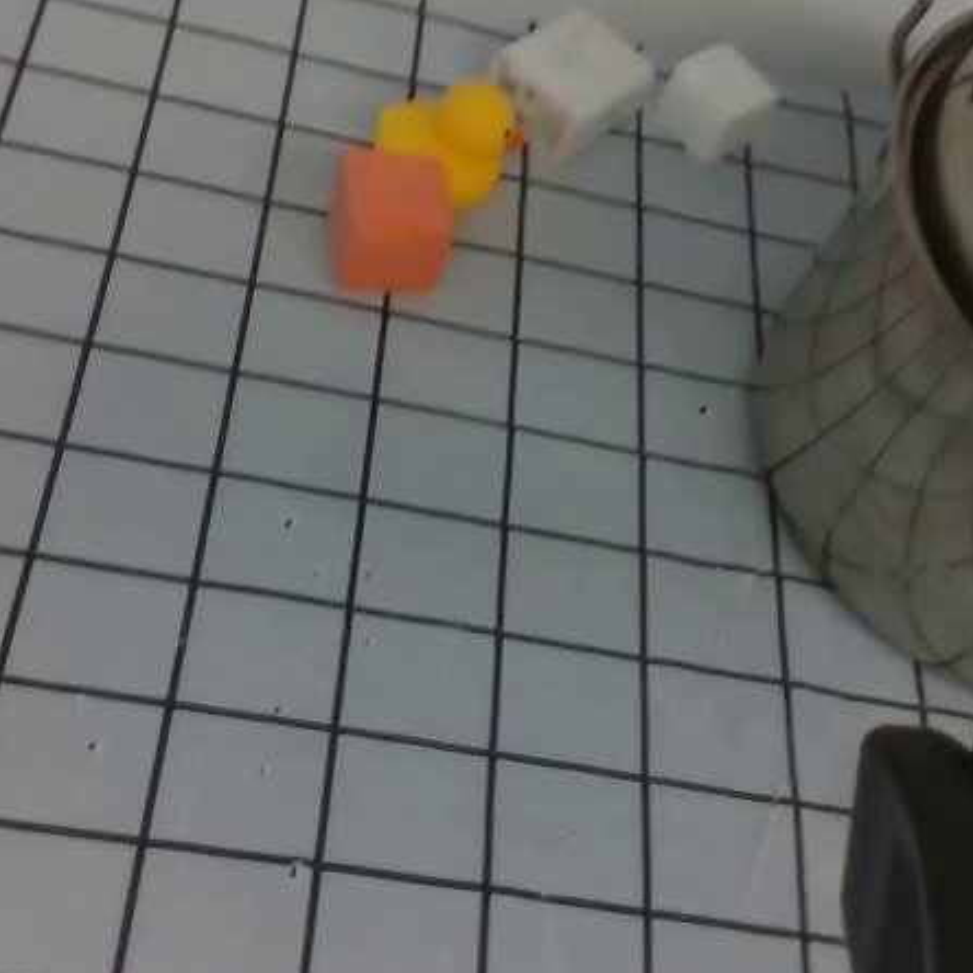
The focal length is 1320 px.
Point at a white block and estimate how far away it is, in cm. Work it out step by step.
Location: (573, 77)
Opposite edges: (544, 27), (607, 132)
Apparent size = sqrt((607 - 544)^2 + (132 - 27)^2) = 122 px
True size ≈ 4.9 cm
Distance = focal length * true size / apparent size = 1320 * 4.9 / 122 = 53.0 cm
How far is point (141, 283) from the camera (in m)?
0.460
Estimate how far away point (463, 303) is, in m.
0.490
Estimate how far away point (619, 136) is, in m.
0.559
